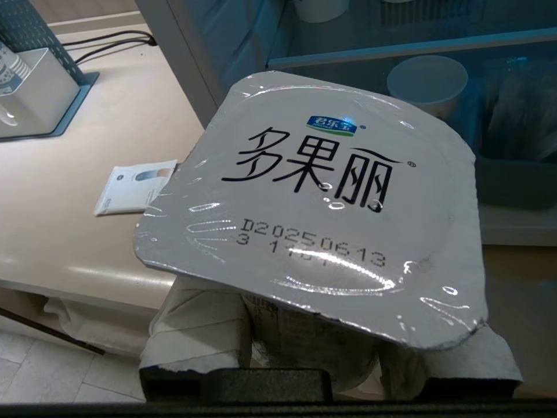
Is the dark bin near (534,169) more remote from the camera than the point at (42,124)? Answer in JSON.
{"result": false}
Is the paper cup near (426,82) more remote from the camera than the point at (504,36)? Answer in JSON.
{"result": true}
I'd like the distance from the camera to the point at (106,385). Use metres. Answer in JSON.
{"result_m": 1.39}
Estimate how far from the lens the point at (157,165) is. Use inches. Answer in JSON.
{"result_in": 24}
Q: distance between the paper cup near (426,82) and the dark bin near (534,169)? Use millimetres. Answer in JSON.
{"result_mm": 130}
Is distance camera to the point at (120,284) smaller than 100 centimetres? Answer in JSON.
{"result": true}
